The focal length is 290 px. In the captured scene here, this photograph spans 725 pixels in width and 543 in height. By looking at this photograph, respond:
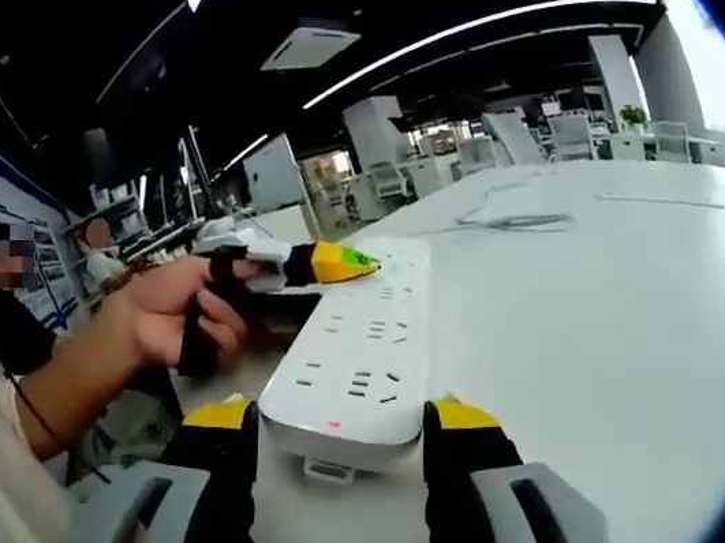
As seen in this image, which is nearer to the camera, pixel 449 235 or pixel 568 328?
pixel 568 328

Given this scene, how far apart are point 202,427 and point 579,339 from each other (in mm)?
204

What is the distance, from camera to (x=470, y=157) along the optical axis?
3258mm

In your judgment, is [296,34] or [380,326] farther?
[296,34]

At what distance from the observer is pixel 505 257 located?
0.284 metres

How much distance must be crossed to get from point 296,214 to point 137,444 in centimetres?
188.0

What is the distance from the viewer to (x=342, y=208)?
5.074 meters

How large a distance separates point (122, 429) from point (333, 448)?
71.14 inches

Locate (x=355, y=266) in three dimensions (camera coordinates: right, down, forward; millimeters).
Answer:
(-5, -4, 212)

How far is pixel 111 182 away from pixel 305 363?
1468 mm

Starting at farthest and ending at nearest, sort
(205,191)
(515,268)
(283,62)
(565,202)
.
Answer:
(283,62), (205,191), (565,202), (515,268)

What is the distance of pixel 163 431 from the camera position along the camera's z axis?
3.654ft

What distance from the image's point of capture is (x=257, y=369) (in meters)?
0.217

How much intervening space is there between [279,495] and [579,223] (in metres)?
0.422

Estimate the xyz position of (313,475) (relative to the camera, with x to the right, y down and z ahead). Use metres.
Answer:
(-0.022, 0.100, 0.114)

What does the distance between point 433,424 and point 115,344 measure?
0.208m

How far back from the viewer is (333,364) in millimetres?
126

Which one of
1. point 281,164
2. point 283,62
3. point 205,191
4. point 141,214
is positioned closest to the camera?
point 205,191

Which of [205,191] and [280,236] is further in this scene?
[280,236]

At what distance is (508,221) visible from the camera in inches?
15.00

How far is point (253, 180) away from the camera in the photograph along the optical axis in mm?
2691

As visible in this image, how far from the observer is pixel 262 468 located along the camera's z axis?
123 millimetres

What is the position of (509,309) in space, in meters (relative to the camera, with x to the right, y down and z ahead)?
(0.115, 0.029, 0.201)
